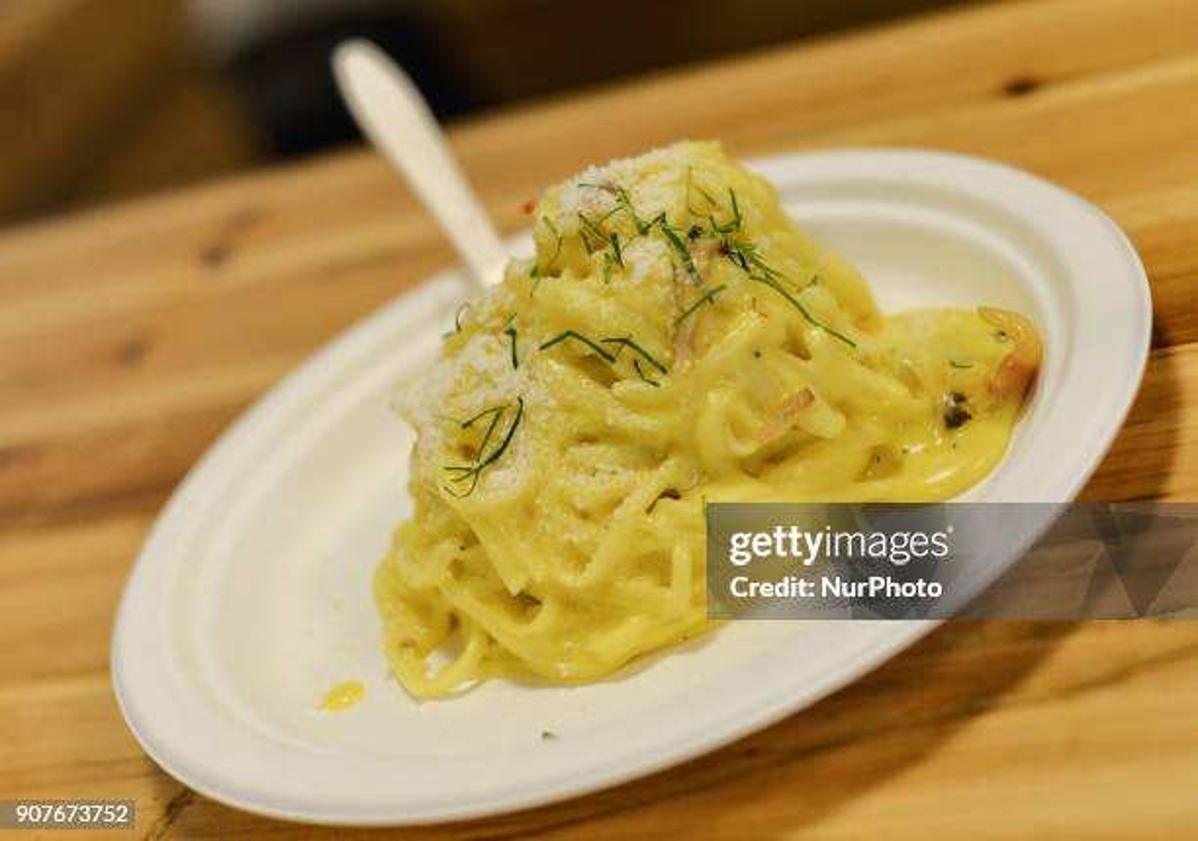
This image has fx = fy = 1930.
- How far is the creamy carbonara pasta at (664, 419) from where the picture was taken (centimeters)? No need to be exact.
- Roughly 38 centimeters from the viewpoint.
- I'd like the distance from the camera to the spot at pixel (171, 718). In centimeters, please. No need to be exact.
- That's 37 centimeters.
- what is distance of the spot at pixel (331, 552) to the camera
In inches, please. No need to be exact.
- I'd estimate 17 inches.
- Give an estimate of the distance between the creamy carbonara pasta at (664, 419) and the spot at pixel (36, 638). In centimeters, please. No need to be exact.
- Around 17 centimeters.
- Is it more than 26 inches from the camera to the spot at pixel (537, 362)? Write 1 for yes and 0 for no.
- 0
